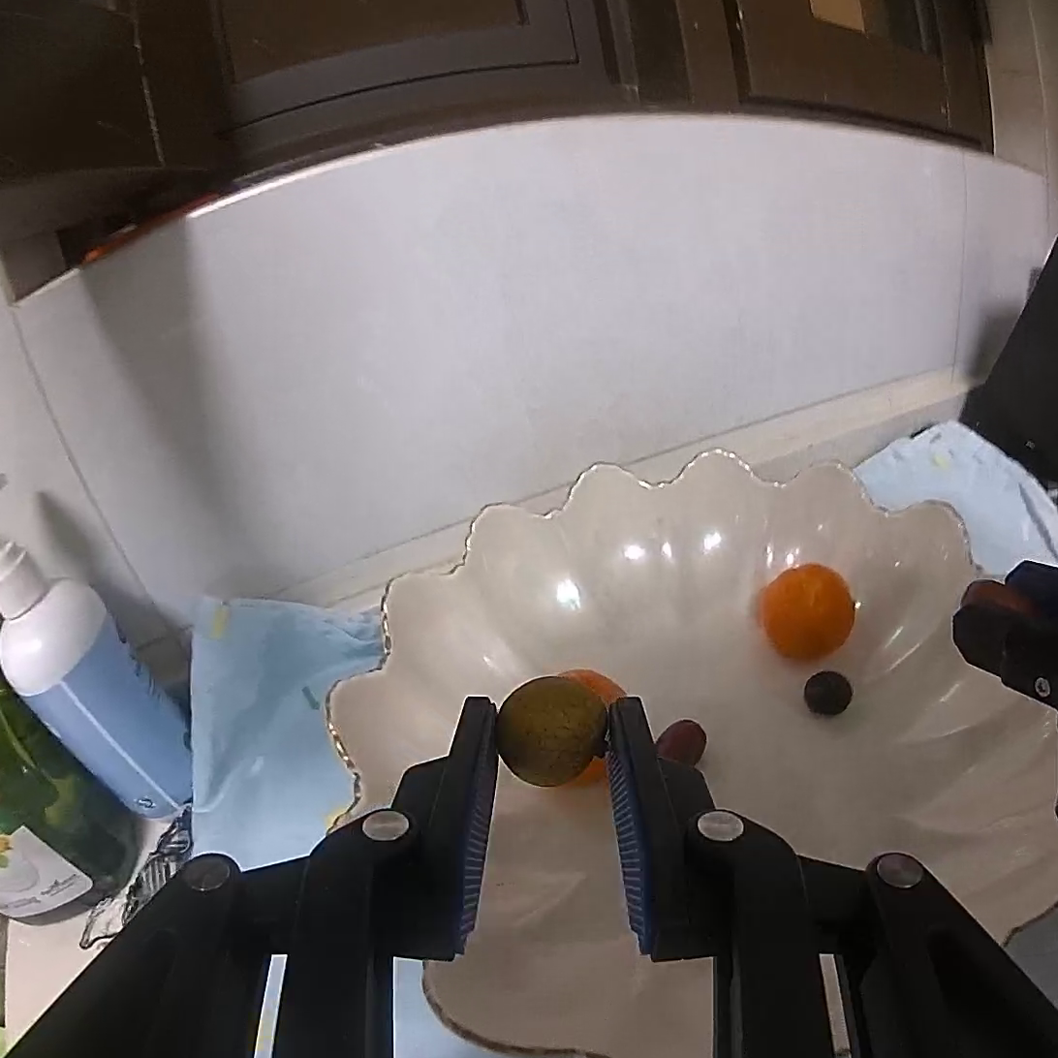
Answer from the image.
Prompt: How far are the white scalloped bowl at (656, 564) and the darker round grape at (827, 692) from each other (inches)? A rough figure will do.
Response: ~4 inches

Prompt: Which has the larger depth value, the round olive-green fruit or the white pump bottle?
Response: the white pump bottle

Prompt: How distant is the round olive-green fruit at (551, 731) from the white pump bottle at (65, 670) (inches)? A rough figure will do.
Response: ~8 inches

